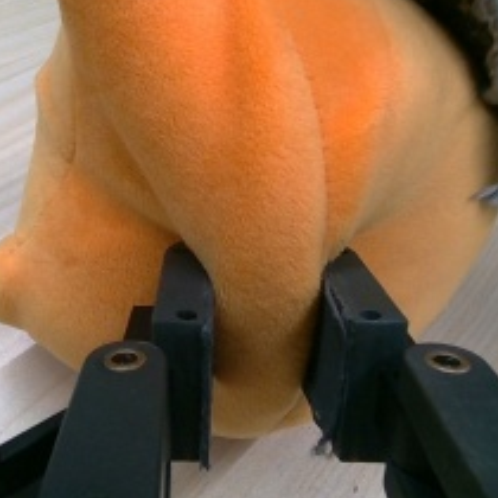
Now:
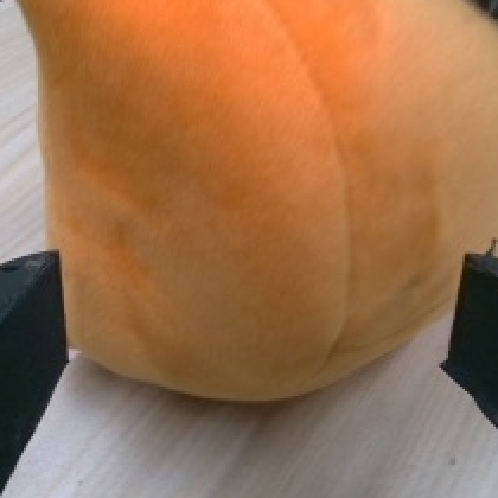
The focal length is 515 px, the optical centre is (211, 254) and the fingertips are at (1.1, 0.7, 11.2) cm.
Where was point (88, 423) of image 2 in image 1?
[10, 404]
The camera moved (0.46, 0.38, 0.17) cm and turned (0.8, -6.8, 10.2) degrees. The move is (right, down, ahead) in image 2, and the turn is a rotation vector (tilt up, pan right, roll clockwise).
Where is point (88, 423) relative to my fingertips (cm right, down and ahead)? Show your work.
In image 1: (10, 404)
Lens distortion: small
With the camera's turn undone = (10, 404) rotated by (-0.8, 6.8, -10.2) degrees = (106, 433)
Parallax in x = 106 - 88 = 18 px
Pixels from centre = 106 - 211 = -105 px
Depth = (focal length * move right - pixels from centre * move ahead) / parallax = (515 * 0.46 - (-105) * 0.17) / 18 = (236.9 - (-17.85)) / 18 = 254.75 / 18 = 14.2 cm
Right of the camera = (x - centre x) * depth / focal length = (88 - 211) * 14.2 / 515 = -3.4 cm
Down from the camera = (y - centre y) * depth / focal length = (423 - 254) * 14.2 / 515 = 4.7 cm
From the fingertips = (right, down, depth) - fingertips = (-3.4, 4.7, 14.2) - (1.1, 0.7, 11.2) = (-4.5, 4.0, 3.0) cm
If I closed now, would that point be between the fingertips? no
